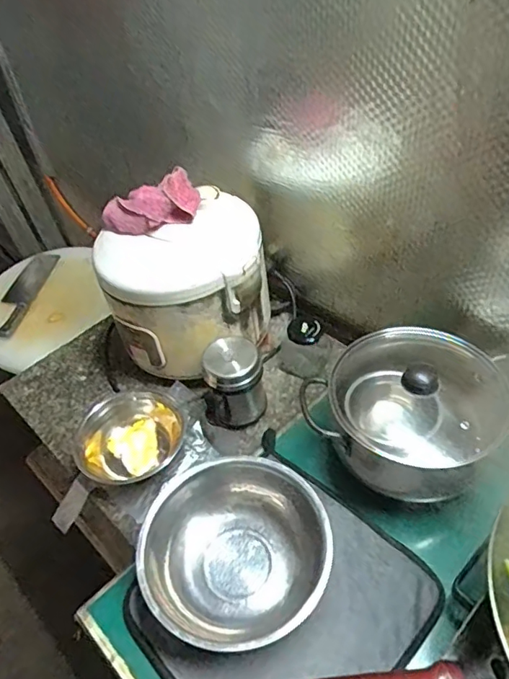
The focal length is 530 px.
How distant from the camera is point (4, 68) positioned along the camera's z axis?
1.38m

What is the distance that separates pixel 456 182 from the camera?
63.0cm

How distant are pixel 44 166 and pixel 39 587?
1175 millimetres

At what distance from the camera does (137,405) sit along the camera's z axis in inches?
32.67

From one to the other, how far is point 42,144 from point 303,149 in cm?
90.8

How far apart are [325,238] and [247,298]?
7.34 inches

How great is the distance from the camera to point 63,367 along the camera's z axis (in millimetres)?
948

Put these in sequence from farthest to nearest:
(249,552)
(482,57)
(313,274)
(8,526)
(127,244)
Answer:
(8,526) > (313,274) > (127,244) > (249,552) > (482,57)

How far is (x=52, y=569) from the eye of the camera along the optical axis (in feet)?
4.94

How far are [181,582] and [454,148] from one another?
0.59 metres

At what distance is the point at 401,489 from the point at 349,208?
0.41m

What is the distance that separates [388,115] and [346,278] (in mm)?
315

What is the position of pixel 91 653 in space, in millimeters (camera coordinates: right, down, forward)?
(-415, 798, 1350)

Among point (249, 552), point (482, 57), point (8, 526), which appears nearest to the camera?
point (482, 57)

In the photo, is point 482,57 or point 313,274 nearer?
point 482,57

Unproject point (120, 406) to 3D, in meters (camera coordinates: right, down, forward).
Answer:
(-0.207, 0.105, 0.823)

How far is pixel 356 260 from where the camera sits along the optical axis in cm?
86.3

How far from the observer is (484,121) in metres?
0.57

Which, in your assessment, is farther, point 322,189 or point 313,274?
point 313,274

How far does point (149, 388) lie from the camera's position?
2.904 ft

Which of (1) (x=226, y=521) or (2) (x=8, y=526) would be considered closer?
(1) (x=226, y=521)

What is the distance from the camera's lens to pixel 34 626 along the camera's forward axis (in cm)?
142.9

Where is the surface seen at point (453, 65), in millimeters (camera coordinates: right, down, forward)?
(208, -285, 552)
